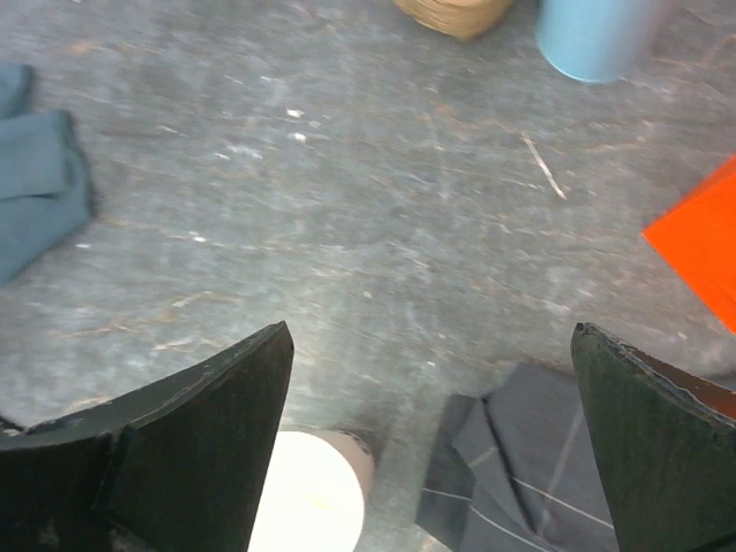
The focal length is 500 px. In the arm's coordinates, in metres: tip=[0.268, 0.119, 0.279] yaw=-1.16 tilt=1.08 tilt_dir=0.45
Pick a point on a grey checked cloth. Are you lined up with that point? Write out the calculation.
Grey checked cloth: at (514, 491)
Spot straight below the gripper: (459, 360)
Error right in the image ≈ 0.040 m
Error up in the image ≈ -0.091 m
Image right, in the arm's axes = (cos(yaw), sin(yaw)) = (cos(-1.16), sin(-1.16)) = (0.399, -0.917)
Image up, in the arm's axes = (-sin(yaw), cos(yaw)) = (0.917, 0.399)
Move = error right × image right + error up × image up = 0.040 × (0.399, -0.917) + (-0.091) × (0.917, 0.399) = (-0.067, -0.073) m
New position = tip + move = (0.268, 0.119) + (-0.067, -0.073) = (0.201, 0.046) m
Length of the move = √((-0.067)² + (-0.073)²) = 0.099 m
Lined up (within 0.02 m)? 0.099 ≥ 0.02, so no
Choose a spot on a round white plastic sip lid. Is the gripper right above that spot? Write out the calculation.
Round white plastic sip lid: at (311, 505)
Spot straight below the gripper: (459, 360)
Error right in the image ≈ -0.082 m
Error up in the image ≈ -0.086 m
Image right, in the arm's axes = (cos(yaw), sin(yaw)) = (cos(-1.16), sin(-1.16)) = (0.399, -0.917)
Image up, in the arm's axes = (-sin(yaw), cos(yaw)) = (0.917, 0.399)
Move = error right × image right + error up × image up = -0.082 × (0.399, -0.917) + (-0.086) × (0.917, 0.399) = (-0.112, 0.041) m
New position = tip + move = (0.268, 0.119) + (-0.112, 0.041) = (0.156, 0.160) m
Length of the move = √((-0.112)² + 0.041²) = 0.119 m
Lined up (within 0.02 m)? 0.119 ≥ 0.02, so no
